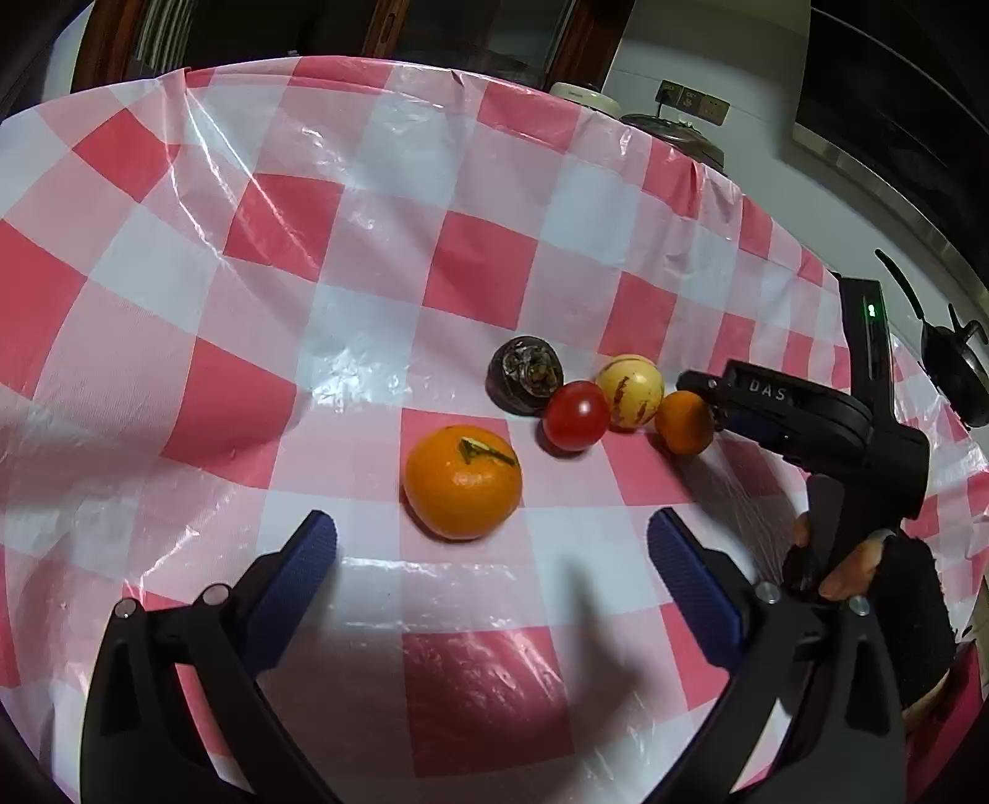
[request] If they were matching objects, which would take up fewer pixels in this wrist-camera shot, the pot lid or the yellow streaked fruit seen at 630,391?
(A) the pot lid
(B) the yellow streaked fruit
[reply] A
[request] When rendering a z-buffer whose values increase with distance from the camera, which has the larger value, the pot lid or the dark mangosteen?
(A) the dark mangosteen
(B) the pot lid
[reply] B
[request] Would the dark mangosteen need a longer hook than the large mandarin seen at 462,481 to pull it in to the camera?
(A) yes
(B) no
[reply] A
[request] If a robot cleared objects in order of distance from the camera, nearest first, would the large mandarin seen at 462,481 be cleared before the yellow streaked fruit seen at 630,391?
(A) yes
(B) no
[reply] A
[request] If you trim the photo inward from its left edge, which gets cut off first, the small orange seen at 685,422 or the large mandarin seen at 462,481?
(A) the large mandarin
(B) the small orange
[reply] A
[request] To guard the dark mangosteen against a sideways collision with the small orange seen at 685,422, on which side of the dark mangosteen should a bumper go, right or left?
(A) left
(B) right
[reply] B
